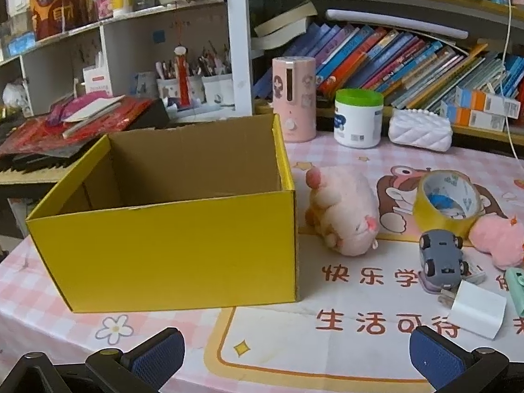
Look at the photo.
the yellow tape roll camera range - 44.2 cm
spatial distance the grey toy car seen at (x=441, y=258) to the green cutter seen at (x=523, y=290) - 10.5 cm
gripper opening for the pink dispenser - 8.0 cm
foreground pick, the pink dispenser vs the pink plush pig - The pink plush pig
